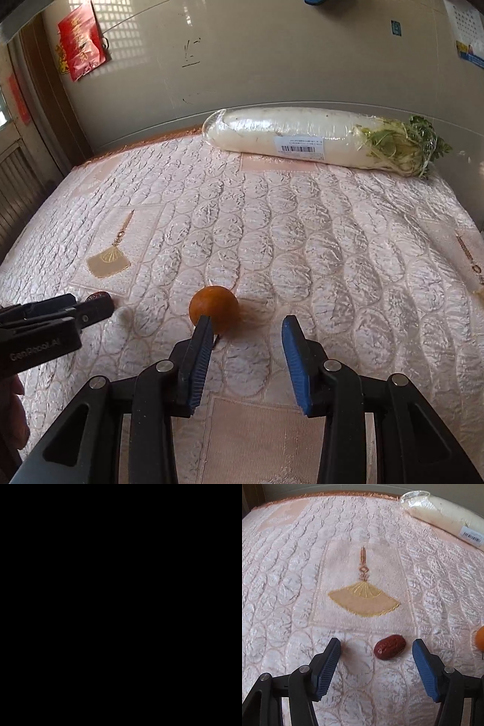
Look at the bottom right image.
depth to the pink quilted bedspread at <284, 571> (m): 0.156
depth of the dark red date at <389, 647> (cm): 11.6
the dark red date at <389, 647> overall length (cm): 3.0
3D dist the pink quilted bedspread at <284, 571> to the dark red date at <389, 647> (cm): 15.7
